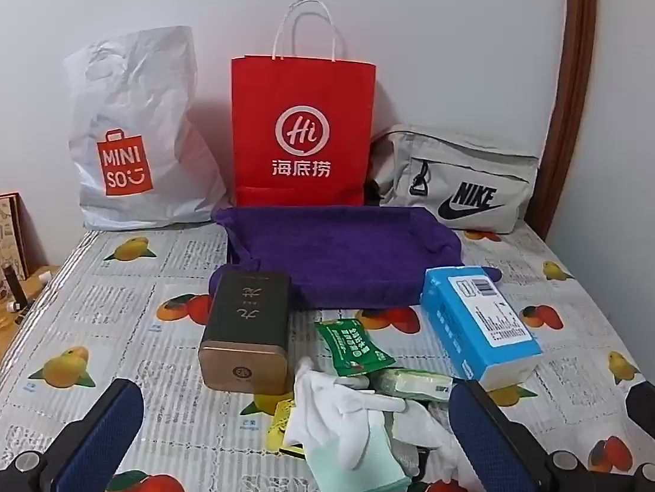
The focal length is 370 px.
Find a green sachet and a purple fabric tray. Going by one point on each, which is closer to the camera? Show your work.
Green sachet: at (354, 352), depth ≈ 36.3 cm
Purple fabric tray: at (340, 257), depth ≈ 54.2 cm
Depths: 36.3 < 54.2
Closer to the camera: green sachet
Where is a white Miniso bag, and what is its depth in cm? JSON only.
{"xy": [142, 160], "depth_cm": 48.6}
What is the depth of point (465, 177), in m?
0.60
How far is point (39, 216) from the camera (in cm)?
72.2
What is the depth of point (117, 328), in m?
0.41
